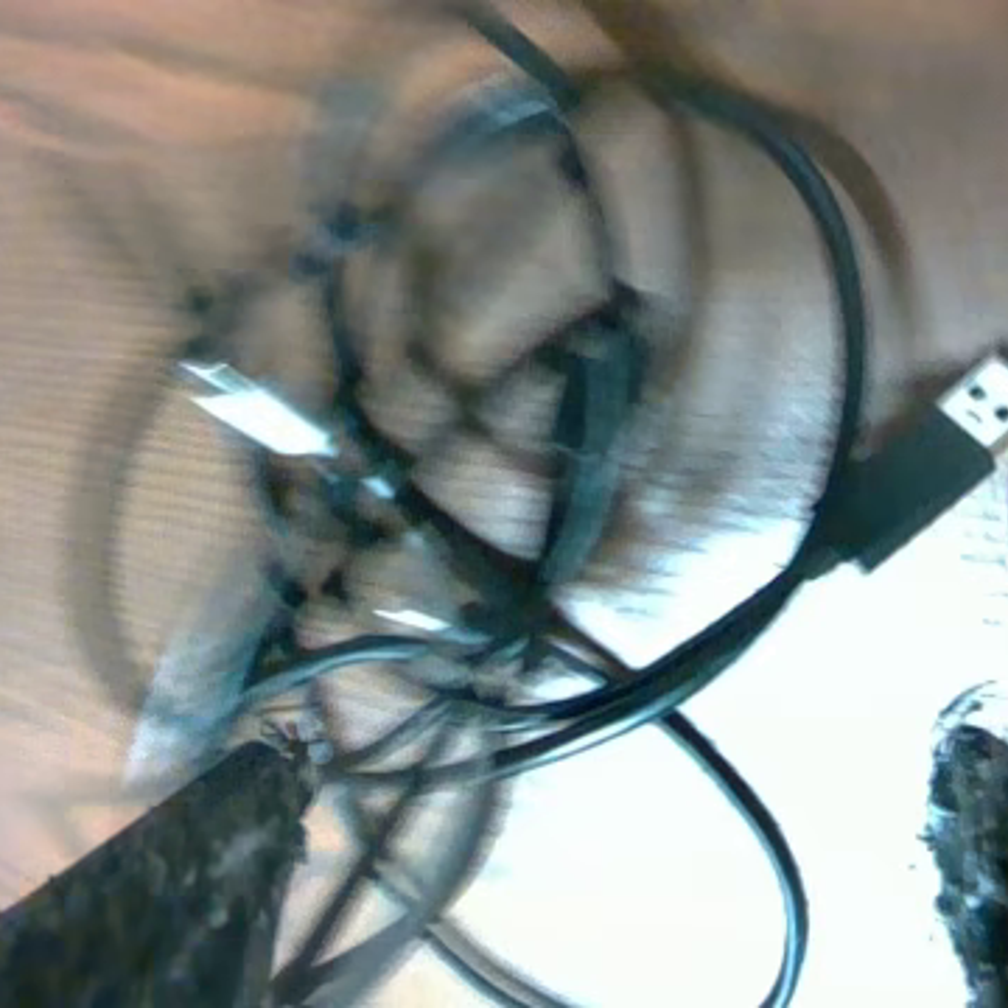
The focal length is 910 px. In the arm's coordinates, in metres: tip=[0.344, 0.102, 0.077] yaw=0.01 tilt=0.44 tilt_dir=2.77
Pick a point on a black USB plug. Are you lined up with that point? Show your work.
Black USB plug: at (928, 463)
Spot straight below the gripper: (782, 569)
Offset right in the picture ≈ 0.024 m
Offset up in the picture ≈ 0.023 m
Picture right, in the arm's axes = (cos(yaw), sin(yaw)) = (cos(0.01), sin(0.01)) = (1.000, 0.010)
Picture up, in the arm's axes = (-sin(yaw), cos(yaw)) = (-0.010, 1.000)
Move = offset right · picture right + offset up · picture up = 0.024 · (1.000, 0.010) + 0.023 · (-0.010, 1.000) = (0.024, 0.023) m
Goal = tip + move = (0.344, 0.102) + (0.024, 0.023) = (0.368, 0.125) m
Distance to move = √(0.024² + 0.023²) = 0.033 m
Lined up (within 0.02 m)? 0.033 ≥ 0.02, so no
